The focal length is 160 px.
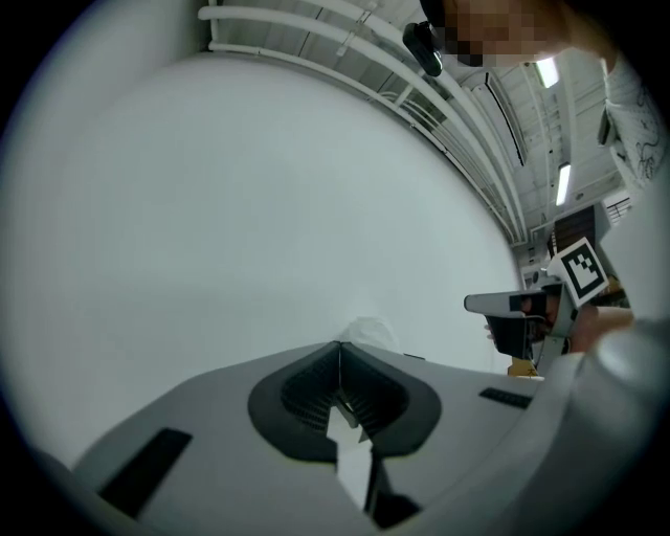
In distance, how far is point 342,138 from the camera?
1.596 ft

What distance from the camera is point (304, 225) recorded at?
1.051ft

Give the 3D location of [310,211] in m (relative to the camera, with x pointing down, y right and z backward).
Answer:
(-0.121, -0.059, -0.337)

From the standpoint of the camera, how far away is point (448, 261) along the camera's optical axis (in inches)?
23.10

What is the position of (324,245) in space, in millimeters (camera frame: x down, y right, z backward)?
(-45, -27, -329)

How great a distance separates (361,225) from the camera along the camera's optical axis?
39.5 centimetres

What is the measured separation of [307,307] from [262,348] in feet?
0.342

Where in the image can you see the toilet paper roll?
(365, 332)

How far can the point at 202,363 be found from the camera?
0.175 m

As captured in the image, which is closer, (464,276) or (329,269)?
(329,269)

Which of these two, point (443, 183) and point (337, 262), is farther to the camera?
point (443, 183)

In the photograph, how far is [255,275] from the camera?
0.254m

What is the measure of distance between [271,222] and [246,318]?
0.599 feet

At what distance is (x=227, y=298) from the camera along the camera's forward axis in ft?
0.732

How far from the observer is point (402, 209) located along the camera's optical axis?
0.513m

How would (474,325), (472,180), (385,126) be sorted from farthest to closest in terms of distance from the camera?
1. (472,180)
2. (385,126)
3. (474,325)

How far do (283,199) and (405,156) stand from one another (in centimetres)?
76.0

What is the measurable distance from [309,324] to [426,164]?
1121mm
